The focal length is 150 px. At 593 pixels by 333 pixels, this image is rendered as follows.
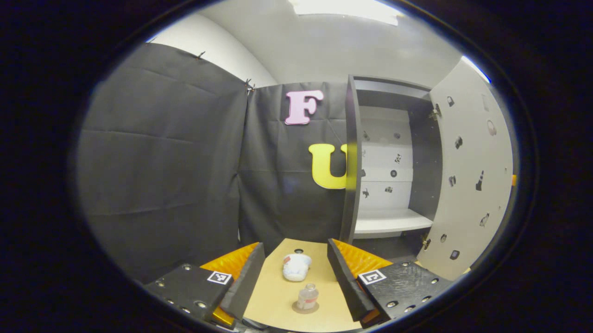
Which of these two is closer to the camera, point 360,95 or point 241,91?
point 360,95

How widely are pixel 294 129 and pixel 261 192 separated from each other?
55.6 centimetres

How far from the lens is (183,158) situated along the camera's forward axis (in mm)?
637

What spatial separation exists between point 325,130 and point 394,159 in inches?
20.38

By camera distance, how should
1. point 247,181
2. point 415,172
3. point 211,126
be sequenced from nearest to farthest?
point 415,172 < point 211,126 < point 247,181

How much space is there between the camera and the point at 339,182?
89.4 centimetres

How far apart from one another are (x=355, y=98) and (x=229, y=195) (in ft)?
3.176

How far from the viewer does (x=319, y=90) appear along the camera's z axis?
1034 millimetres

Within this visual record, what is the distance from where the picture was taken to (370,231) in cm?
45.1

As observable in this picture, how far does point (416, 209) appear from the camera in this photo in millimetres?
565

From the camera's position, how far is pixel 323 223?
3.056 ft

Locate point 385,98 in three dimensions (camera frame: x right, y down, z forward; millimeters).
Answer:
(422, -379, 529)

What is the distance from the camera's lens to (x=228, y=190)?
937 millimetres

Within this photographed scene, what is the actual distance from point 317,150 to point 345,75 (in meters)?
2.168

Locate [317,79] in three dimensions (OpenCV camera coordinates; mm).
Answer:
(409, -1927, 2316)

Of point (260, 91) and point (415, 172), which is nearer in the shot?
point (415, 172)

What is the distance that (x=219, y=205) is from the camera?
848 mm
